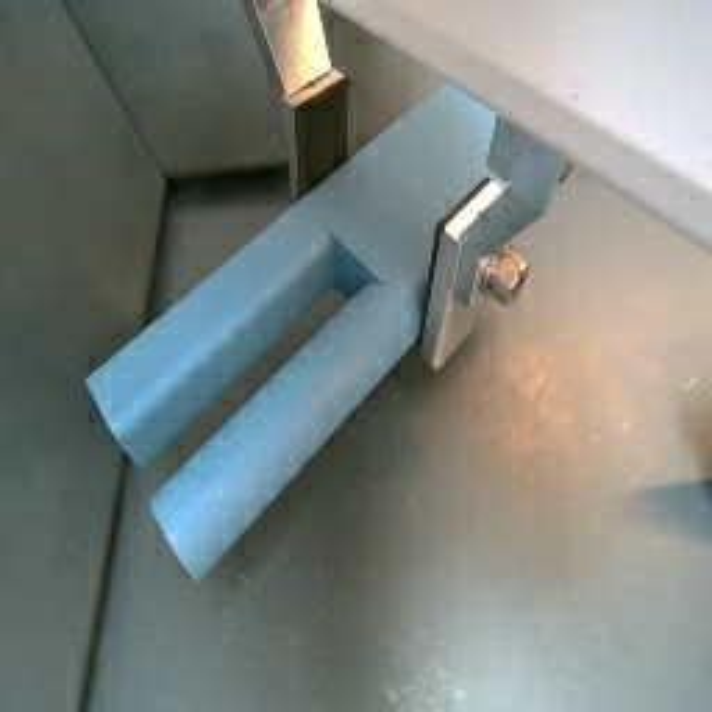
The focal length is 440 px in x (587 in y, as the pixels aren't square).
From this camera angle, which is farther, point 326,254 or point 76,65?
point 76,65

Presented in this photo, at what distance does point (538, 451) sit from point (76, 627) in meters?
0.156

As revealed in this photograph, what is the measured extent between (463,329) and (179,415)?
0.299 ft

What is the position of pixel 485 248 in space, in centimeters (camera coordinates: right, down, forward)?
(3.6, -2.2, 11.5)

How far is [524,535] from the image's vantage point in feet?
0.477

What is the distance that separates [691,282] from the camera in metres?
0.190

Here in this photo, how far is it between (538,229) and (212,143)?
16.0 centimetres

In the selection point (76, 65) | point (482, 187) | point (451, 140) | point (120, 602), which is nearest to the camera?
point (482, 187)

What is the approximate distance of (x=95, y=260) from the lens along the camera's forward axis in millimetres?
169

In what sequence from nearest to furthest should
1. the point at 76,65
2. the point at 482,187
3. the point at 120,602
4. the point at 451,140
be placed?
the point at 482,187, the point at 120,602, the point at 451,140, the point at 76,65

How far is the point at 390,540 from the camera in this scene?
0.146 metres

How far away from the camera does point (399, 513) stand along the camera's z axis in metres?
0.149

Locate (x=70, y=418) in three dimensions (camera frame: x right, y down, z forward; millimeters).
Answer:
(-92, 15, 143)

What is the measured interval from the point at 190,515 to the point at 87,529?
0.050 meters

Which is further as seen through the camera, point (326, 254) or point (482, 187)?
point (326, 254)

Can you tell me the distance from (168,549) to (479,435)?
11.4 cm

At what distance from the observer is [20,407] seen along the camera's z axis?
0.436 feet

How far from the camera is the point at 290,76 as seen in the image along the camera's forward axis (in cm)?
14.2

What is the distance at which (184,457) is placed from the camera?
159mm

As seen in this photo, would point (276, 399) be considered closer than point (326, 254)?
Yes

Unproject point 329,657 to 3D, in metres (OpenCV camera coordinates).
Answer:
(-0.006, 0.068, 0.131)

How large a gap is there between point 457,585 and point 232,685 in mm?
73

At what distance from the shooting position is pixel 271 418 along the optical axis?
0.121 m
